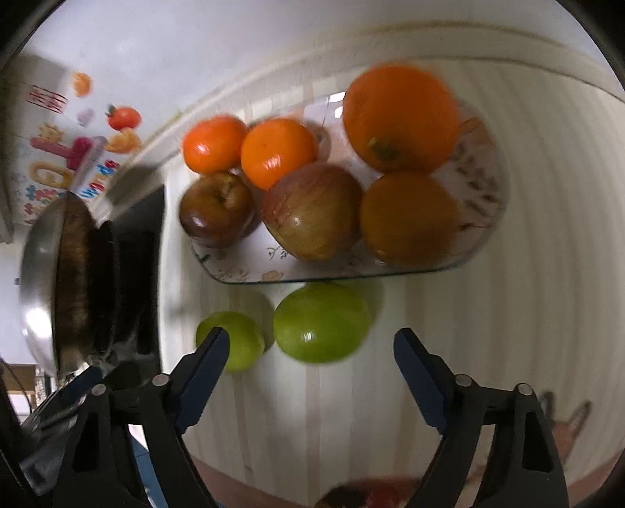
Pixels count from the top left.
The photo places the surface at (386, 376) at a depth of 157 mm.
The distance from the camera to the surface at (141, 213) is 331 mm.
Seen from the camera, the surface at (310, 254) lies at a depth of 138 mm.
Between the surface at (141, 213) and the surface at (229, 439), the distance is 366 mm.
